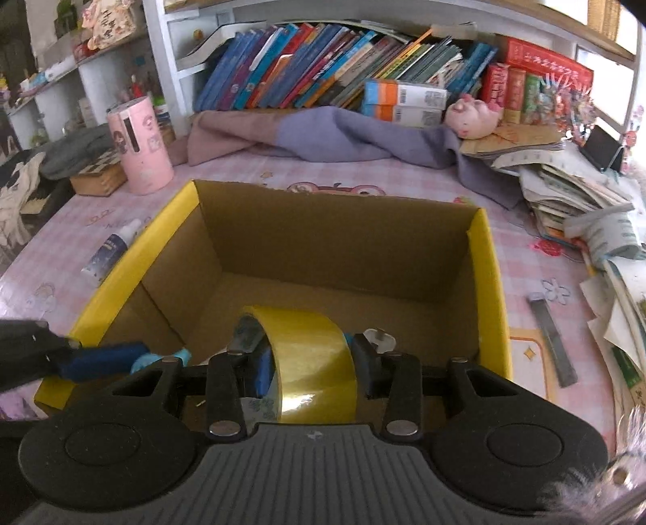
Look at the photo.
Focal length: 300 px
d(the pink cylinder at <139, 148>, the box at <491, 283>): 51.2cm.
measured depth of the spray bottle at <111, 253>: 33.7cm.
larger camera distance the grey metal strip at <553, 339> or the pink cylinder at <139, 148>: The pink cylinder.
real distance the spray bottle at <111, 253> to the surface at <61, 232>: 25.1cm.
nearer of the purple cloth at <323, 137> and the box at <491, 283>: The box.
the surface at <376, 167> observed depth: 47.0cm.
